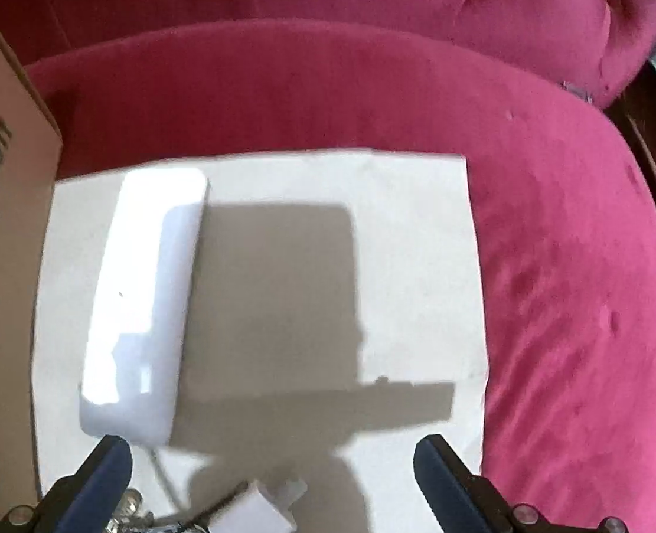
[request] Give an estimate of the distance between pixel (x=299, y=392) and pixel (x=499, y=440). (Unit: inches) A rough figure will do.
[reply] About 5 in
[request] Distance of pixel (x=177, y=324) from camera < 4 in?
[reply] No
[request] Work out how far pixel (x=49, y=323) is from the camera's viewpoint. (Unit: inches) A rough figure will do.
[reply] About 6 in
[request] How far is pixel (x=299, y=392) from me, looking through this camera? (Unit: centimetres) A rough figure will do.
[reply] About 16 cm
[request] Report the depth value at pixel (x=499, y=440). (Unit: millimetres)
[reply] About 171 mm
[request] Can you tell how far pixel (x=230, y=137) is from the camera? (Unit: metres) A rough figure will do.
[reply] About 0.20 m
